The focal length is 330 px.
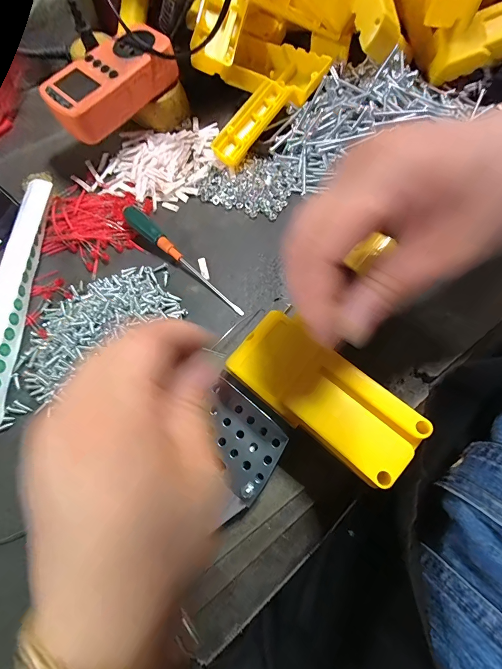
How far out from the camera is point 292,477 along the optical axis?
0.211 meters

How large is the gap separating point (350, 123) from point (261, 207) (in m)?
0.119

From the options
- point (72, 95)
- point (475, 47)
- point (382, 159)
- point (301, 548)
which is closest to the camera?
point (382, 159)

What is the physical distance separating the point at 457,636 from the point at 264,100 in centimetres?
42.2

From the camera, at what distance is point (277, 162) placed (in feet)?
1.071

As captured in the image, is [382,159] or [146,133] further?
[146,133]

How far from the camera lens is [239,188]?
32.1cm

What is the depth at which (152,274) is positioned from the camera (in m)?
0.285

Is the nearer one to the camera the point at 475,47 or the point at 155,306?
the point at 155,306

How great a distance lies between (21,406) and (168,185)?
0.236 meters

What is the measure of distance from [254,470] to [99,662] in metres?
0.108

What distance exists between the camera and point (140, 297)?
0.884ft

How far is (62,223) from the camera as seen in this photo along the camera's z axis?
1.021 feet

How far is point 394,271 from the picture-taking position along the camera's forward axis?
13.7 cm

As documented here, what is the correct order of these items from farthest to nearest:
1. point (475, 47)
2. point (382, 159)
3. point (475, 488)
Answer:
point (475, 47), point (475, 488), point (382, 159)

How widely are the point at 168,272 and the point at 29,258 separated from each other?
0.389ft

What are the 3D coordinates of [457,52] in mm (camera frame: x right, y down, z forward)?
(217, -297, 344)

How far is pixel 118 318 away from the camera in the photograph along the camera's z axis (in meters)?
0.259

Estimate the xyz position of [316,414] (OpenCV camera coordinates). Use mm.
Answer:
(35, 43, 176)

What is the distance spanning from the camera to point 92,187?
334 mm

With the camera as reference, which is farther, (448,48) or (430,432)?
(448,48)

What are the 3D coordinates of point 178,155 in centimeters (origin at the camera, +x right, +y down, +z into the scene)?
(-7.5, -18.6, 33.9)

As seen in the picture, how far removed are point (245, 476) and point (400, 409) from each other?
0.310 ft
